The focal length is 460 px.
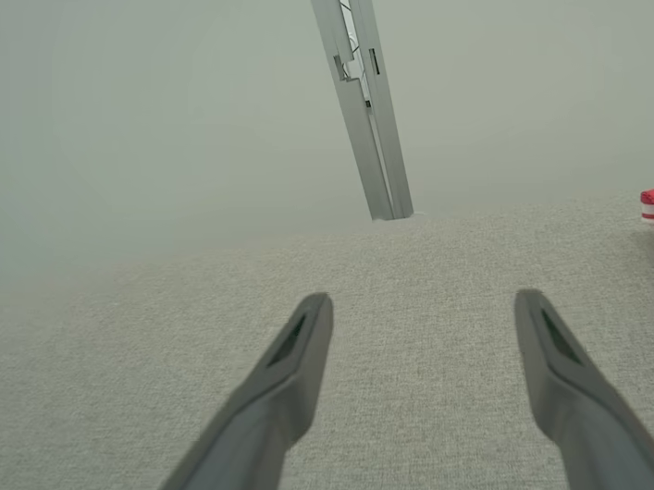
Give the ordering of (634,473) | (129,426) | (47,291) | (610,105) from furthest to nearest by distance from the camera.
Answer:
1. (610,105)
2. (47,291)
3. (129,426)
4. (634,473)

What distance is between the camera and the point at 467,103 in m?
0.653

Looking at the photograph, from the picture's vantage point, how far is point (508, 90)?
62.8 centimetres

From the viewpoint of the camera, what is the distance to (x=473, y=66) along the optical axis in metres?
0.627

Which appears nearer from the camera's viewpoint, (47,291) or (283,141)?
(47,291)

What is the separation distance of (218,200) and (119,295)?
400 mm

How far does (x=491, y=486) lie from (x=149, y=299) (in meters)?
0.345

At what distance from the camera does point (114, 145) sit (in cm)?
84.5

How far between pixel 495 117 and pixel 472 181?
4.13 inches

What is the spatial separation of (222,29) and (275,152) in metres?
0.187

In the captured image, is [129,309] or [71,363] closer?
[71,363]

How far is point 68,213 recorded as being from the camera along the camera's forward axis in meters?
0.948

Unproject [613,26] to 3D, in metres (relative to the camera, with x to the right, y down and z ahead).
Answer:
(0.375, -0.291, 0.554)

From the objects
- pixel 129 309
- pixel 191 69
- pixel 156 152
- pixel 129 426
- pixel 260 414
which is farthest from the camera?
pixel 156 152

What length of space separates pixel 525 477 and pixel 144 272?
429 millimetres

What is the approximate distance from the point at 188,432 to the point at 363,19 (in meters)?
0.575

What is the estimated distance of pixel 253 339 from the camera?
12.75 inches

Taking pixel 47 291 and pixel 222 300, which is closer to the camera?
pixel 222 300

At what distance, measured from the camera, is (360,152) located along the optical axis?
0.733m

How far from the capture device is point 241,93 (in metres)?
0.739

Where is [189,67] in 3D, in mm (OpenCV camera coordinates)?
(-203, -267, 740)

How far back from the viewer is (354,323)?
0.999 feet

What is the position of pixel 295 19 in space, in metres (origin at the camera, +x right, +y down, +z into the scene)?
(-0.041, -0.315, 0.667)
